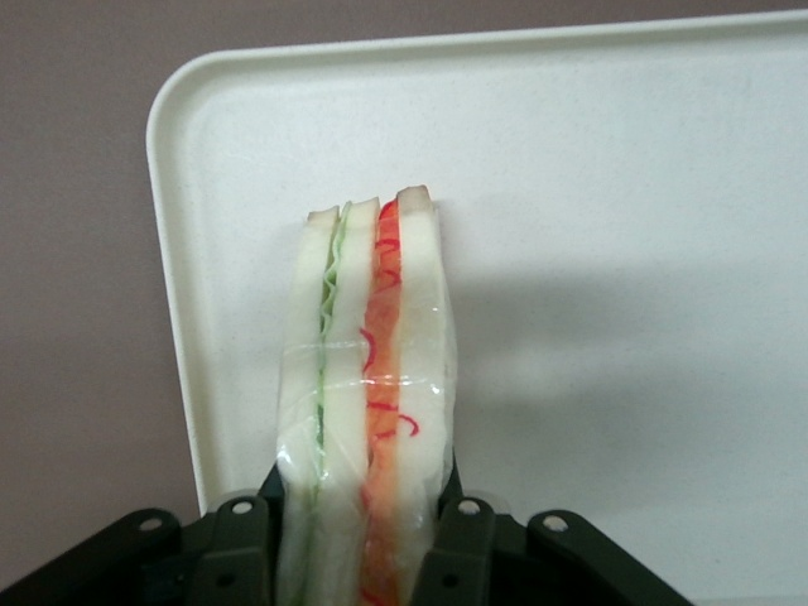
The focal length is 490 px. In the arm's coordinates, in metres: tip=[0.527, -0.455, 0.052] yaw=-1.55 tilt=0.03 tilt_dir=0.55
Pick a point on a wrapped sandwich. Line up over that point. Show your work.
Wrapped sandwich: pixel (365, 404)
Where the gripper would land: (371, 466)
Offset right in the image ≈ 0.002 m
Offset up in the image ≈ 0.033 m
Image right, in the arm's axes = (cos(yaw), sin(yaw)) = (cos(-1.55), sin(-1.55)) = (0.021, -1.000)
Image up, in the arm's axes = (-sin(yaw), cos(yaw)) = (1.000, 0.021)
Move = offset right × image right + offset up × image up = 0.002 × (0.021, -1.000) + 0.033 × (1.000, 0.021) = (0.033, -0.001) m
New position = tip + move = (0.527, -0.455) + (0.033, -0.001) = (0.560, -0.456) m
Distance to move = √(0.033² + (-0.001)²) = 0.033 m
Lined up already (within 0.02 m)? 0.033 ≥ 0.02, so no
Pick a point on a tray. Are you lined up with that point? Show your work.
Tray: pixel (606, 253)
Where the gripper would land: (371, 466)
Offset right in the image ≈ 0.093 m
Offset up in the image ≈ 0.069 m
Image right, in the arm's axes = (cos(yaw), sin(yaw)) = (cos(-1.55), sin(-1.55)) = (0.021, -1.000)
Image up, in the arm's axes = (-sin(yaw), cos(yaw)) = (1.000, 0.021)
Move = offset right × image right + offset up × image up = 0.093 × (0.021, -1.000) + 0.069 × (1.000, 0.021) = (0.071, -0.092) m
New position = tip + move = (0.527, -0.455) + (0.071, -0.092) = (0.598, -0.547) m
Distance to move = √(0.071² + (-0.092)²) = 0.116 m
Lined up (within 0.02 m)? 0.116 ≥ 0.02, so no
